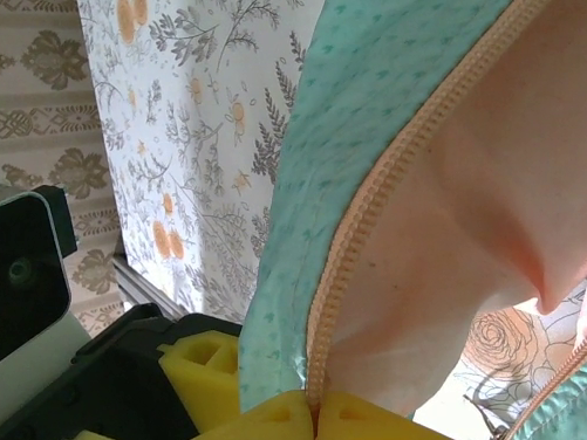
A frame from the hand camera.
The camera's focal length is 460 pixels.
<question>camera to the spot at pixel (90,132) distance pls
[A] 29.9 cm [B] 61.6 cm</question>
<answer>B</answer>
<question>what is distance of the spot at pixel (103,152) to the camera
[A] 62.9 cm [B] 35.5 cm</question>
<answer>A</answer>
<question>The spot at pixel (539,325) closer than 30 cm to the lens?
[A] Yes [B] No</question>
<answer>A</answer>
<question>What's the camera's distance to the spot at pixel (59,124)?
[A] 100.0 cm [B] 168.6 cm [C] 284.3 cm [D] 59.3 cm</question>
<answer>D</answer>
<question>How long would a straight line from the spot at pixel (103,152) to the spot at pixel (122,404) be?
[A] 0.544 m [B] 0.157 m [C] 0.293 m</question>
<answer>A</answer>
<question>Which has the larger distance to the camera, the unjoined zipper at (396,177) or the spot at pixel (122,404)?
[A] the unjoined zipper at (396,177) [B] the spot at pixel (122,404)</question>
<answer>B</answer>
